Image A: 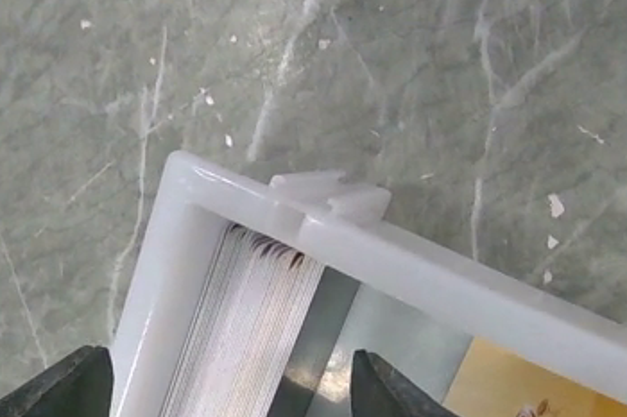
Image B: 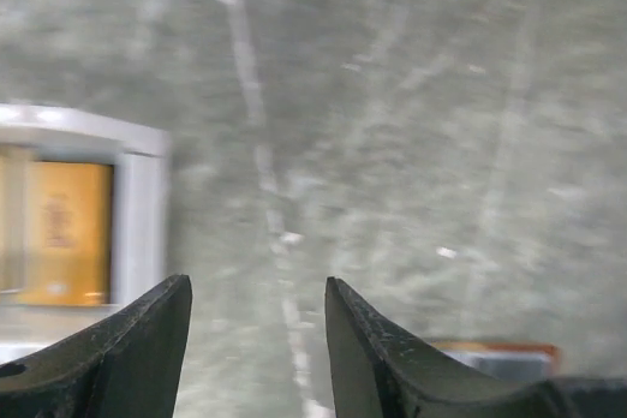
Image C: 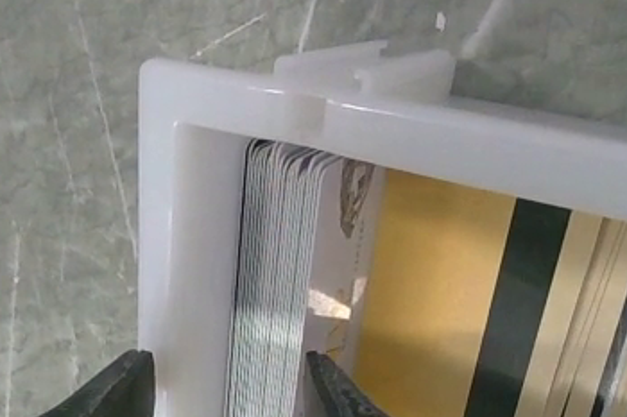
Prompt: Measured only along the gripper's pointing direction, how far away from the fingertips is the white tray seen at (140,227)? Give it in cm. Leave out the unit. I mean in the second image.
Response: 9.1

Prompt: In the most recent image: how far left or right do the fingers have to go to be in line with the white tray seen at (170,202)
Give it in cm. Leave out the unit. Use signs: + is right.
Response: -1.8

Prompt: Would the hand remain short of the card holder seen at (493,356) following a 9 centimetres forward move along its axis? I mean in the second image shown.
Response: Nope

